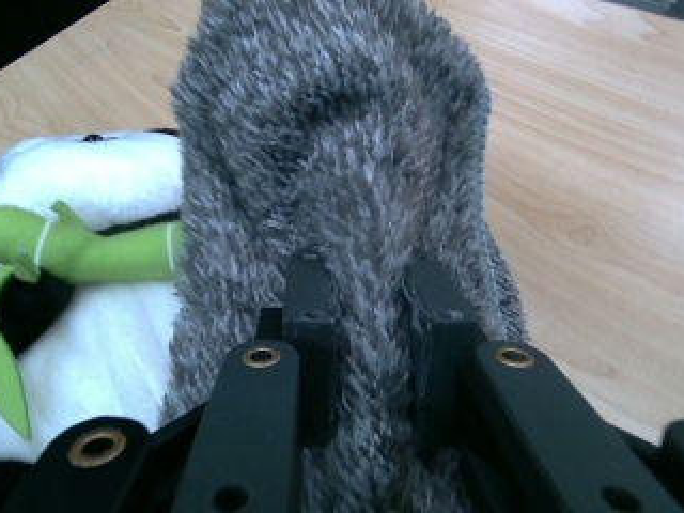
Input: From the camera, how far is pixel (605,385)? Use m.
Output: It's about 0.206 m away.
Input: Please compute the straight-line distance between pixel (257,67) and pixel (33,291). Use m.
Output: Just about 0.101 m.
Input: Depth reading at pixel (469,278)? Use m.
Output: About 0.106 m from the camera.
Input: how far away is pixel (33,291) from the camera in this shot
Use m.
Output: That's 0.139 m.
Input: Looking at this photo, what's the depth of pixel (16,261)? Use m.
Output: 0.136 m from the camera.
